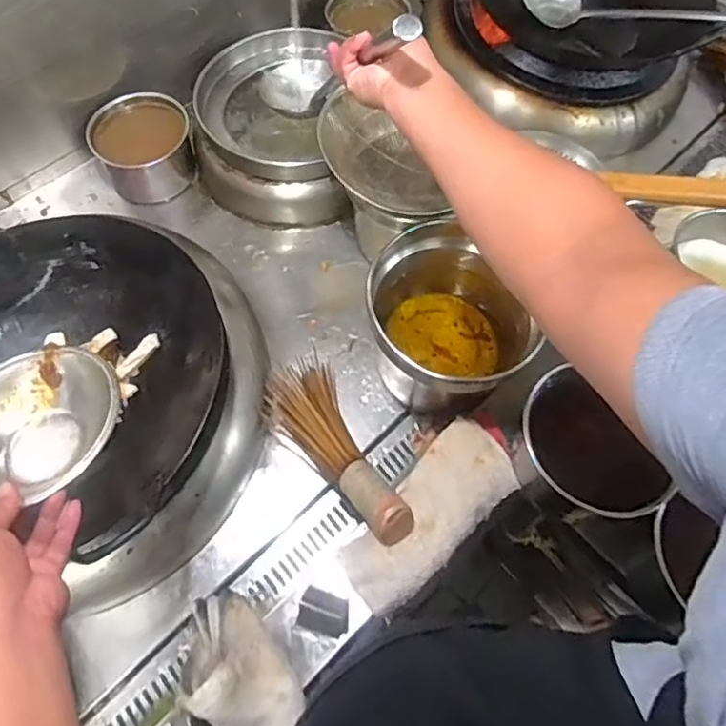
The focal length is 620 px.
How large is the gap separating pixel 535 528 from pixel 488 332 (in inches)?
15.76

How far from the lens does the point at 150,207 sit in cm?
114.0

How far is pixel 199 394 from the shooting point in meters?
0.832

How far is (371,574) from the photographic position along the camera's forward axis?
796 mm

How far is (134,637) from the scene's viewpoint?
0.862m

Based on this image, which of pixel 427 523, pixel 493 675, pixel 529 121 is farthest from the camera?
pixel 529 121

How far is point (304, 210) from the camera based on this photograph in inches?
42.24

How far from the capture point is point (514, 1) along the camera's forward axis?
1102 mm

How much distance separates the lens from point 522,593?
1387 mm

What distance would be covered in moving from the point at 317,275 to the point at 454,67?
52.4 centimetres

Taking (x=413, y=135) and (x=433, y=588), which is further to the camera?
(x=433, y=588)

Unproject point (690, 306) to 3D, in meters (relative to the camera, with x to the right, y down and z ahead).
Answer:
(0.171, -0.034, 0.337)

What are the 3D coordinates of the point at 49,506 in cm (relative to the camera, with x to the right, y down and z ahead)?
(-27.7, 11.7, 57.3)

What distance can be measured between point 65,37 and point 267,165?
41.6cm

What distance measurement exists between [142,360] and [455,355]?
1.458ft

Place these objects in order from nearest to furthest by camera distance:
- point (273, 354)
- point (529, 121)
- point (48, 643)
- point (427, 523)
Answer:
point (48, 643), point (427, 523), point (273, 354), point (529, 121)

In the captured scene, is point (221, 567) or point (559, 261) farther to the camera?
point (221, 567)

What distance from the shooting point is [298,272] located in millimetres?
1044

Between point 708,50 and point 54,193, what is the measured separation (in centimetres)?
135.7

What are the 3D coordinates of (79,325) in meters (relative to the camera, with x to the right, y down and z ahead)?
(-0.399, -0.060, 0.862)

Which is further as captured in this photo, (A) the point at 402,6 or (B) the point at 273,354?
(A) the point at 402,6

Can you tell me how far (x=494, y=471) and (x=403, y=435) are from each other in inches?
6.09

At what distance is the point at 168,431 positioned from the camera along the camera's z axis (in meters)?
0.821
